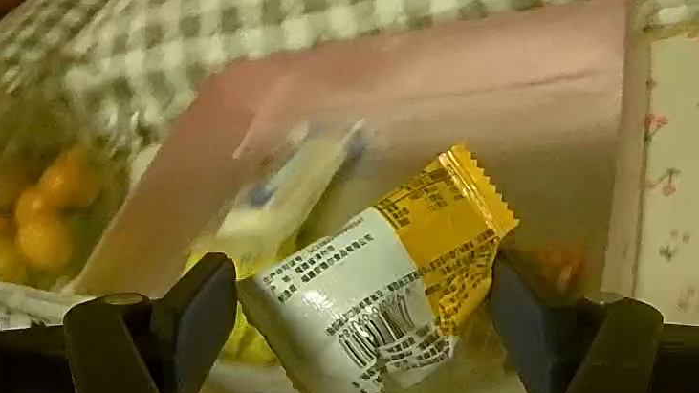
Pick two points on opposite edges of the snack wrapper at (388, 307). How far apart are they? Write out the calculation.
Physical size ≈ 5.6 cm
Endpoints: (289, 377), (516, 217)
Apparent size = √((516 − 289)² + (377 − 217)²) = 278 px
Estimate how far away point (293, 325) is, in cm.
13.1
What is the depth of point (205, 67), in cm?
45.0
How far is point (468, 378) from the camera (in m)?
0.218
